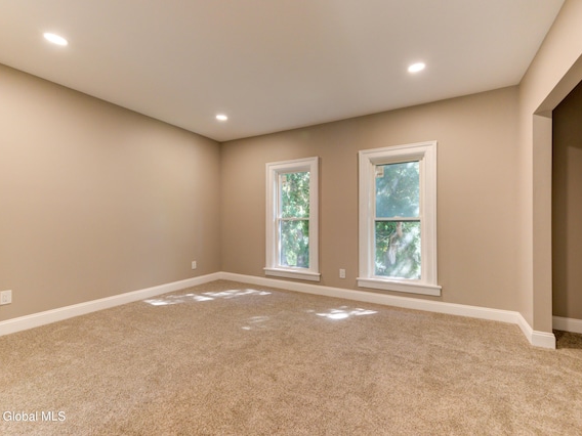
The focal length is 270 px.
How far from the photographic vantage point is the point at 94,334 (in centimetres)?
259

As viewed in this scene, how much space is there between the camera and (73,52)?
2.37 meters

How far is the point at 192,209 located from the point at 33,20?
112 inches

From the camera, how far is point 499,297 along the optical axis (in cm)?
297

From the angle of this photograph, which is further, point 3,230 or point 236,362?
point 3,230

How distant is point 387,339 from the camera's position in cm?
251

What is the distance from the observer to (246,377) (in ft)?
6.19

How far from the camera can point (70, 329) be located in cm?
270

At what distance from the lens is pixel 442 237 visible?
3284mm

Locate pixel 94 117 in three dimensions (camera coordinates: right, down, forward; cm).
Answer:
(-235, -121, 327)

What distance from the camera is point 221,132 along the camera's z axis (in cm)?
454

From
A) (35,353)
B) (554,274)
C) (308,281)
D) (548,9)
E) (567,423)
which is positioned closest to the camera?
(567,423)

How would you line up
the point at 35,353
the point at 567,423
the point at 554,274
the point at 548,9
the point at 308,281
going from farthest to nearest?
the point at 308,281 → the point at 554,274 → the point at 35,353 → the point at 548,9 → the point at 567,423

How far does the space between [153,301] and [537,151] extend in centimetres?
451

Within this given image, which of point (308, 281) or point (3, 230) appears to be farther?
point (308, 281)

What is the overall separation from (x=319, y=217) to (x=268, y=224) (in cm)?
92

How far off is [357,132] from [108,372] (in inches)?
146

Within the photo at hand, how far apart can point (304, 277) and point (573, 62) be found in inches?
137

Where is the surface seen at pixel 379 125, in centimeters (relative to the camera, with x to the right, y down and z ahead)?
(119, -124, 366)

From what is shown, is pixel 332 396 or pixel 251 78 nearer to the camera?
pixel 332 396

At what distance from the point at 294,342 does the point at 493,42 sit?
300cm

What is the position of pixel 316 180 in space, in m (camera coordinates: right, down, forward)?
(0.38, -0.56, 4.11)

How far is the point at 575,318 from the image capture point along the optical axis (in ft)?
8.67
